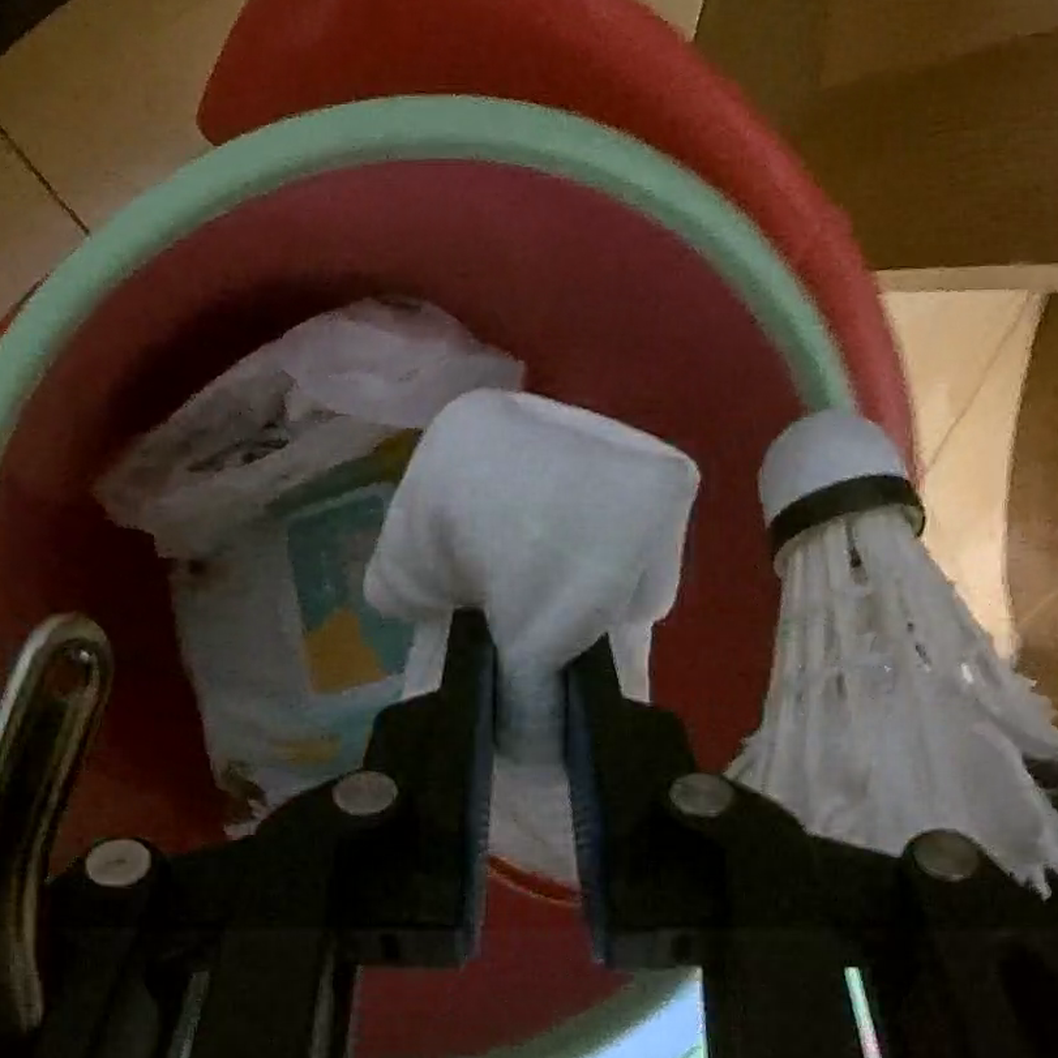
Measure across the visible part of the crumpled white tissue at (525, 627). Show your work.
Real size: about 4.6 cm
Opposite edges: (366, 568), (647, 673)
Apparent size = sqrt((647 - 366)^2 + (673 - 568)^2) = 300 px
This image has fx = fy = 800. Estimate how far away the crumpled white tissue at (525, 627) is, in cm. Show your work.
Depth = focal length * real size / apparent size = 800 * 4.6 / 300 = 12.3 cm
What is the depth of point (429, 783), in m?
0.084
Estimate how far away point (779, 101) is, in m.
0.575
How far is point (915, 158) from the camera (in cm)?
43.5
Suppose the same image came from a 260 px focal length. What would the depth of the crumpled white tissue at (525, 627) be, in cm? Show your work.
Depth = focal length * real size / apparent size = 260 * 4.6 / 300 = 4.0 cm
